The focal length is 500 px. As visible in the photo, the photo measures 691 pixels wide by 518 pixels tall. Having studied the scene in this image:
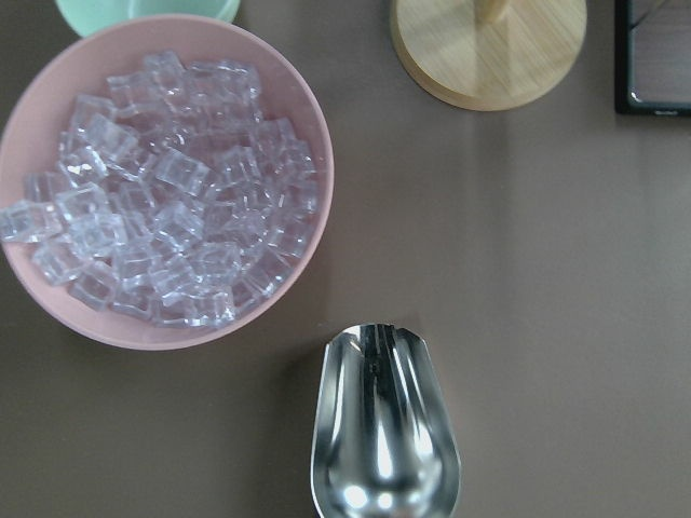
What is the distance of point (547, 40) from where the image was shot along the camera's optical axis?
1.243 ft

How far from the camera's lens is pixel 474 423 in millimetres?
365

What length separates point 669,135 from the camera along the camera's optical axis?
15.03 inches

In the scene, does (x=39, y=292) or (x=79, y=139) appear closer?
(x=39, y=292)

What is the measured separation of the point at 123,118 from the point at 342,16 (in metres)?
0.188

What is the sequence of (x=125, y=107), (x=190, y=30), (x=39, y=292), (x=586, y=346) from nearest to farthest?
(x=39, y=292), (x=190, y=30), (x=125, y=107), (x=586, y=346)

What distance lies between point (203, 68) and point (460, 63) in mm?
188

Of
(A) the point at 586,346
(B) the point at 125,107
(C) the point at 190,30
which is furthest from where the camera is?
(A) the point at 586,346

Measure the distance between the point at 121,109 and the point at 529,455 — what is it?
1.220 ft

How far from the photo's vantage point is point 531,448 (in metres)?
0.362

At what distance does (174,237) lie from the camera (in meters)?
0.322

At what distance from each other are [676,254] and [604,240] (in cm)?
5.4

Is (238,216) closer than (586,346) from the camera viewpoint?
Yes

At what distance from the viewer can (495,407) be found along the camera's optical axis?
36.5 centimetres

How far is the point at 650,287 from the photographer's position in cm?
37.1

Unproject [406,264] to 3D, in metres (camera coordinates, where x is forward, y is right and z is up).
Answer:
(0.377, 0.045, -0.006)

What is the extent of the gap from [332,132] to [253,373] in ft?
0.638

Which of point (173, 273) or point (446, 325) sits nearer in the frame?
point (173, 273)

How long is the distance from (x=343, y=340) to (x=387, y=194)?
11.6 cm

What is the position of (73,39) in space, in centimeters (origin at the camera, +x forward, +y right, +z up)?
(40.5, -22.2, 17.8)

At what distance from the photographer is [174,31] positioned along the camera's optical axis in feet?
1.007

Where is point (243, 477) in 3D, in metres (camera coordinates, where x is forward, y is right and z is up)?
(0.365, -0.076, -0.161)

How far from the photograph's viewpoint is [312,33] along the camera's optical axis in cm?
39.8
